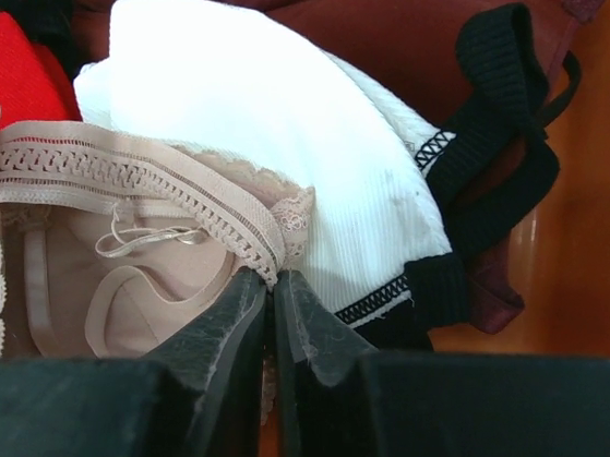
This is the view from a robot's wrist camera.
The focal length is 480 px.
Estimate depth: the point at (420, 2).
15.8 cm

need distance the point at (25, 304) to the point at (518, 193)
16.7 cm

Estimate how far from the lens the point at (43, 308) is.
16.3 cm

